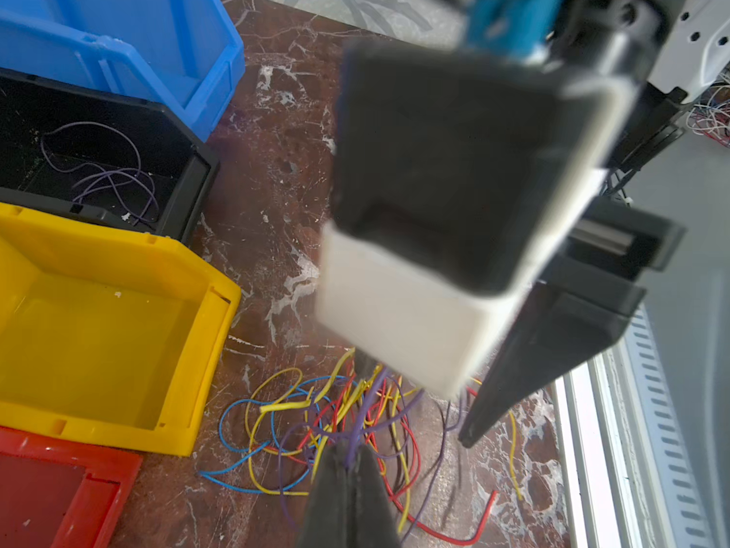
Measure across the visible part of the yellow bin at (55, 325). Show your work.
Actual size ≈ 12.5 cm
Edges: (34, 432), (74, 221)
Apparent size = √((74 − 34)² + (432 − 221)²) = 215 px
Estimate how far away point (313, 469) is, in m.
0.245
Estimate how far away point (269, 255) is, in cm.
32.8
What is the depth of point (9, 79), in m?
0.272
